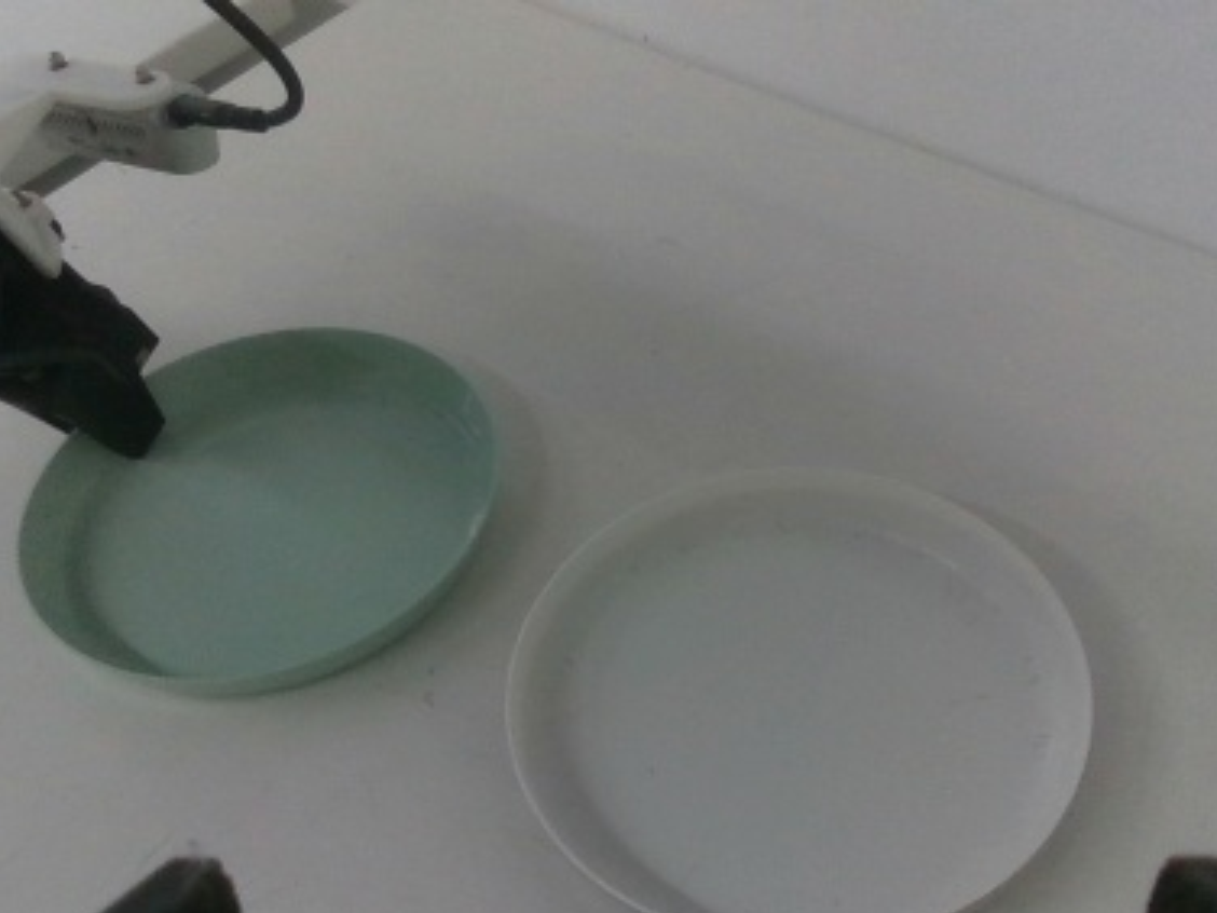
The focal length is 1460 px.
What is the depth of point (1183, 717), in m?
0.477
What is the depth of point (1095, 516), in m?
0.539
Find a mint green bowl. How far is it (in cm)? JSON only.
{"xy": [279, 503], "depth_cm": 58.4}
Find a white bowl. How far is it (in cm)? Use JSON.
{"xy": [804, 700], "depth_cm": 48.9}
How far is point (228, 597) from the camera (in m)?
0.552
